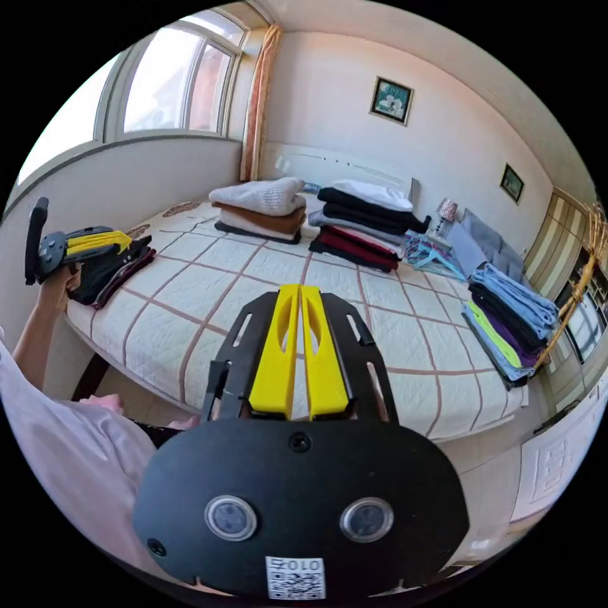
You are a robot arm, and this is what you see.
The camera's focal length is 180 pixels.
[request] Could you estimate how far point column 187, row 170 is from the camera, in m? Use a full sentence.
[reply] Measured from the camera, point column 187, row 170 is 0.834 m away.
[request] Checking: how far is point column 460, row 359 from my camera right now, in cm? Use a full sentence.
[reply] The camera sees point column 460, row 359 at a depth of 37.3 cm.
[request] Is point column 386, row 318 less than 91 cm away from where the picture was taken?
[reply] yes
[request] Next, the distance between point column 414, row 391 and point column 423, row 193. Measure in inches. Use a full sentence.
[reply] A string stretched from point column 414, row 391 to point column 423, row 193 would measure 90.8 in.
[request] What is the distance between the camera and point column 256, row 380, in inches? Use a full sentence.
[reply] The range from the camera to point column 256, row 380 is 2.6 in.
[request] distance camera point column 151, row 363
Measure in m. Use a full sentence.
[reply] Point column 151, row 363 has a depth from the camera of 0.274 m.
